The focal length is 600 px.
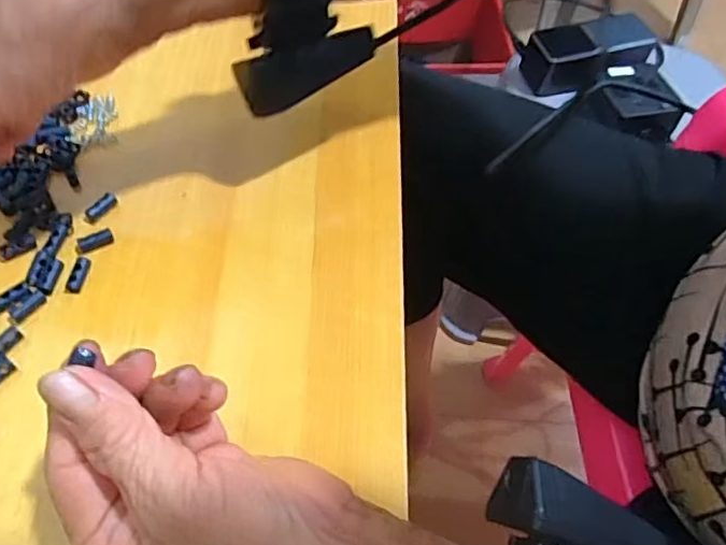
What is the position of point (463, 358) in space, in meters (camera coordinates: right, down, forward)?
(0.134, 0.118, 0.831)

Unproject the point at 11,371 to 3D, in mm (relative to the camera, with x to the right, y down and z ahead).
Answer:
(-169, 48, 273)

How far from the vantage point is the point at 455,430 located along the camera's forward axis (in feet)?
2.555

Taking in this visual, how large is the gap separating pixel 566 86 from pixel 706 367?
43.2cm

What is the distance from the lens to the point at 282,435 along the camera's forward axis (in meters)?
0.263

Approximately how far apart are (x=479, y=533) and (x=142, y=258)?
1.823ft

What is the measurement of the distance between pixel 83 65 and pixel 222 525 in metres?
0.193

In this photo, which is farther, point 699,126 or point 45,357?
point 699,126

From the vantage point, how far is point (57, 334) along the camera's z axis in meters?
0.284

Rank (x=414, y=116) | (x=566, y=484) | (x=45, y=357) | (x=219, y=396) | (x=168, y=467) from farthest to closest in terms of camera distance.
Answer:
1. (x=414, y=116)
2. (x=45, y=357)
3. (x=566, y=484)
4. (x=219, y=396)
5. (x=168, y=467)

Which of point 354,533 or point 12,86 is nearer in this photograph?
point 354,533

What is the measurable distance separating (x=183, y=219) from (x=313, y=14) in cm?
12.7

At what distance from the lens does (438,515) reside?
71.6 centimetres

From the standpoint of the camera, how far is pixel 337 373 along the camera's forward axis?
0.285m

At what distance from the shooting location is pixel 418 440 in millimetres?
766

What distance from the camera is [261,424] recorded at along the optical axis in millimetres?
264

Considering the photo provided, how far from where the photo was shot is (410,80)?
433 mm

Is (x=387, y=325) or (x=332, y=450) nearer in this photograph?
(x=332, y=450)

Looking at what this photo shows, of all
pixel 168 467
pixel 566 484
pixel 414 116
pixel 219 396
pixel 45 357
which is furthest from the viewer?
pixel 414 116

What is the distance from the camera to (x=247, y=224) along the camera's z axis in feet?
1.070

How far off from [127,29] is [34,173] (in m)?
0.133

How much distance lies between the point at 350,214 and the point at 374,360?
0.090 m

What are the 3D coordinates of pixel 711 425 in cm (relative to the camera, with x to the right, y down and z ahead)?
(17.1, 7.6, 31.2)
